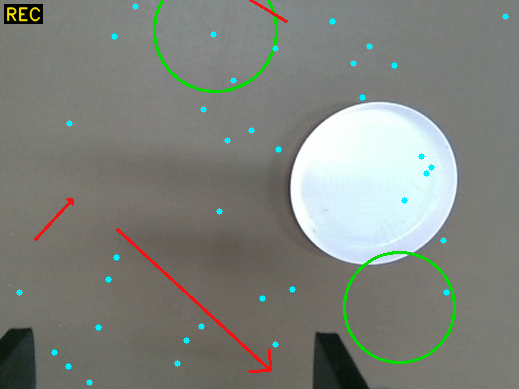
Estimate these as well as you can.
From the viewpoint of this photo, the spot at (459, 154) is 22.3 in away.
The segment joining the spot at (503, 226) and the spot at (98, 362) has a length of 20.3 in.
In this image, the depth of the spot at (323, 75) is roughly 20.9 in.
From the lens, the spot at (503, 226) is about 23.3 in away.
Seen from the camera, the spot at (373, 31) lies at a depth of 20.7 in.
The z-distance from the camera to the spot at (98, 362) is 23.1 in.
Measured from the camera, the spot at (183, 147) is 21.1 in away.
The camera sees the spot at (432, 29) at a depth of 20.9 in.
